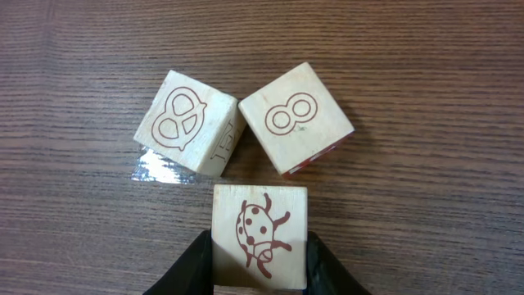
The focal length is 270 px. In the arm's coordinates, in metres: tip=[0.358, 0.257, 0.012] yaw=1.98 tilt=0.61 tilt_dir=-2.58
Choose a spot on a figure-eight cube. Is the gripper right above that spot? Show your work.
Figure-eight cube: at (295, 116)
Spot straight below the gripper: (258, 244)
Gap right in the picture ≈ 0.013 m
Gap up in the picture ≈ 0.045 m
Picture right, in the arm's axes = (cos(yaw), sin(yaw)) = (cos(1.98), sin(1.98)) = (-0.398, 0.917)
Picture up, in the arm's axes = (-sin(yaw), cos(yaw)) = (-0.917, -0.398)
Move = gap right × picture right + gap up × picture up = 0.013 × (-0.398, 0.917) + 0.045 × (-0.917, -0.398) = (-0.046, -0.006) m
Target = tip + move = (0.358, 0.257) + (-0.046, -0.006) = (0.312, 0.251) m
Distance to move = √((-0.046)² + (-0.006)²) = 0.046 m
Lined up (within 0.02 m)? 0.046 ≥ 0.02, so no
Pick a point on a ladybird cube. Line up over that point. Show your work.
Ladybird cube: at (261, 225)
Spot straight below the gripper: (258, 244)
Gap right in the picture ≈ 0.002 m
Gap up in the picture ≈ 0.008 m
Picture right, in the arm's axes = (cos(yaw), sin(yaw)) = (cos(1.98), sin(1.98)) = (-0.398, 0.917)
Picture up, in the arm's axes = (-sin(yaw), cos(yaw)) = (-0.917, -0.398)
Move = gap right × picture right + gap up × picture up = 0.002 × (-0.398, 0.917) + 0.008 × (-0.917, -0.398) = (-0.008, -0.001) m
Target = tip + move = (0.358, 0.257) + (-0.008, -0.001) = (0.350, 0.256) m
Distance to move = √((-0.008)² + (-0.001)²) = 0.008 m
Already lined up (within 0.02 m)? 0.008 < 0.02, so yes
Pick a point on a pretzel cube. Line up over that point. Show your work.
Pretzel cube: at (187, 121)
Spot straight below the gripper: (258, 244)
Gap right in the picture ≈ -0.026 m
Gap up in the picture ≈ 0.043 m
Picture right, in the arm's axes = (cos(yaw), sin(yaw)) = (cos(1.98), sin(1.98)) = (-0.398, 0.917)
Picture up, in the arm's axes = (-sin(yaw), cos(yaw)) = (-0.917, -0.398)
Move = gap right × picture right + gap up × picture up = -0.026 × (-0.398, 0.917) + 0.043 × (-0.917, -0.398) = (-0.029, -0.041) m
Target = tip + move = (0.358, 0.257) + (-0.029, -0.041) = (0.329, 0.216) m
Distance to move = √((-0.029)² + (-0.041)²) = 0.050 m
Already lined up (within 0.02 m)? 0.050 ≥ 0.02, so no
